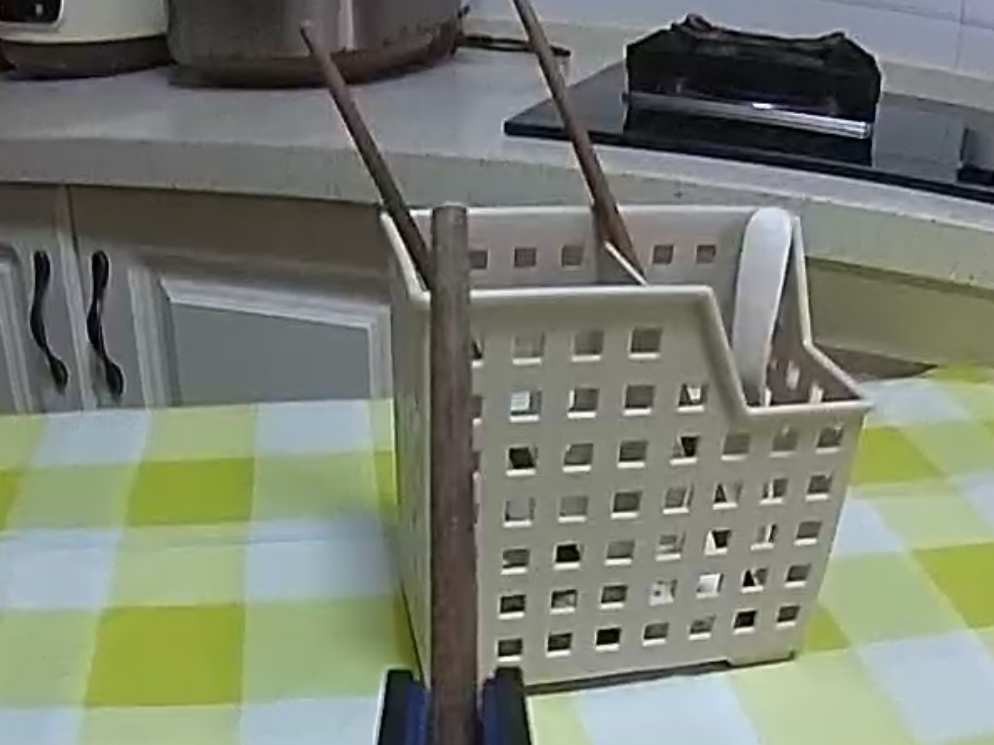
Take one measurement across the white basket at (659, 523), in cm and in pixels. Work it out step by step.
True size ≈ 16.3 cm
Edges: (663, 207), (676, 668)
Size in pixels = √((676 - 663)² + (668 - 207)²) = 461 px
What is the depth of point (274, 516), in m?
0.450
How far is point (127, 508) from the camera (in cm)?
45.1
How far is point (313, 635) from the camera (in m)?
0.378
